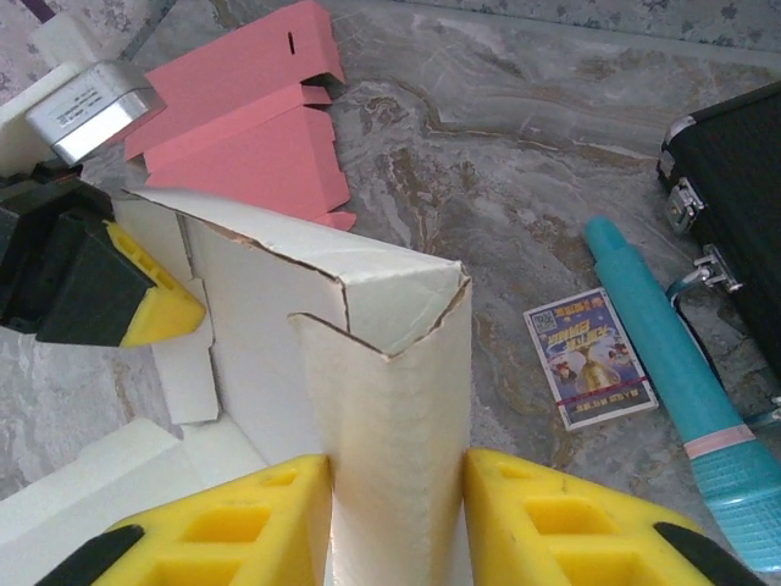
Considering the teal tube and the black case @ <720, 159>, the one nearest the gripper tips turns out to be the teal tube.
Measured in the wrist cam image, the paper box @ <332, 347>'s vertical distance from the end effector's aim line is 1.2 inches up.
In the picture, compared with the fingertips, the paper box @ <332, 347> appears higher.
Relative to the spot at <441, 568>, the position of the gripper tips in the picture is higher.
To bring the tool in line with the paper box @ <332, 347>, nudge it left.
